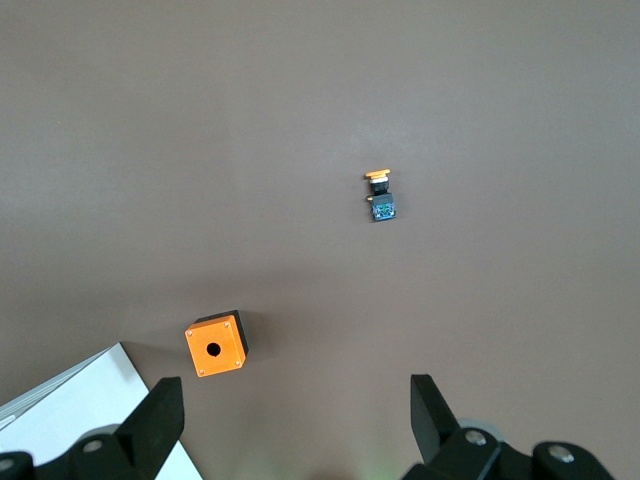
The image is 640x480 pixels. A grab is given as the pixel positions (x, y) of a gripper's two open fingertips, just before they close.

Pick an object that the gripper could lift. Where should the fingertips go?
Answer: [[363, 198], [396, 193]]

